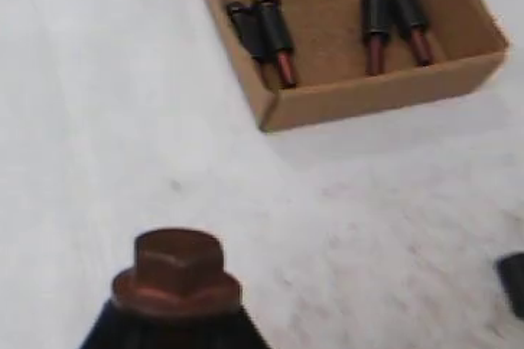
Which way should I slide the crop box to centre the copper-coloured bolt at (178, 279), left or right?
left
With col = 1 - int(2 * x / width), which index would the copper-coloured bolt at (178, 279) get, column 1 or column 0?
column 1
